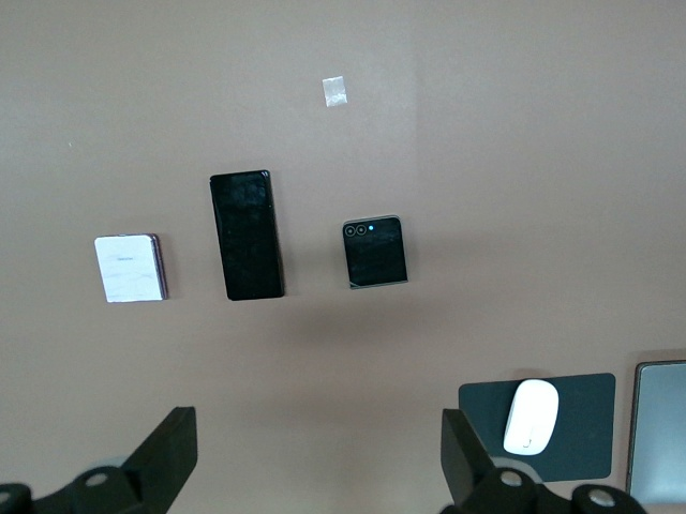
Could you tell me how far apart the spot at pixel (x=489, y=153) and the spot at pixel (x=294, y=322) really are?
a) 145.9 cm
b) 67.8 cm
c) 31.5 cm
c) 31.5 cm
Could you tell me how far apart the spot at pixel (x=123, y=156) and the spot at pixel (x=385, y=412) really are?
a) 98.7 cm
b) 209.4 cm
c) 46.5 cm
c) 46.5 cm
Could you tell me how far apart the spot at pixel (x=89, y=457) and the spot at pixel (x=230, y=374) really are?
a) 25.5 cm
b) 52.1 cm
a) 25.5 cm
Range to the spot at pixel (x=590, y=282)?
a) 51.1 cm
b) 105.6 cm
a) 51.1 cm
